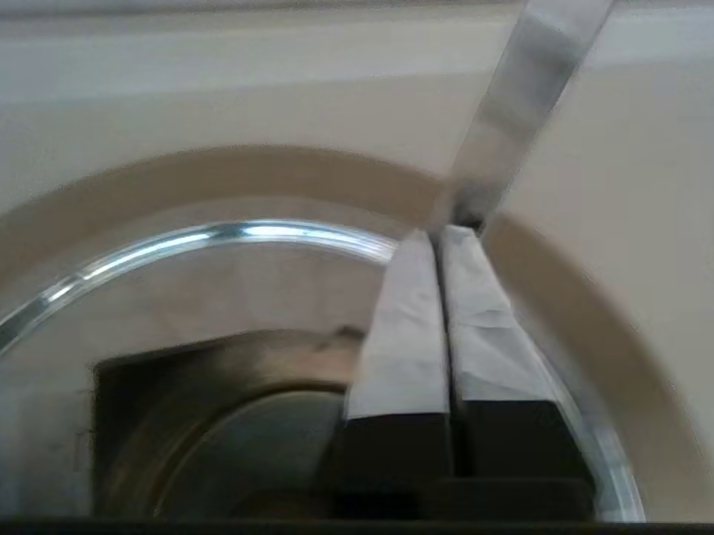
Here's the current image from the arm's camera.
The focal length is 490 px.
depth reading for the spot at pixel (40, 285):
18.2 cm
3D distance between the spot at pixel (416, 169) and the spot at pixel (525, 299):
7.5 cm
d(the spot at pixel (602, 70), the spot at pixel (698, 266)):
11.6 cm
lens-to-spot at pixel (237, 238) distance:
20.0 cm
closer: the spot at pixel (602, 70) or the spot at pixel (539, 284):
The spot at pixel (539, 284)
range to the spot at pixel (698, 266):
20.1 cm
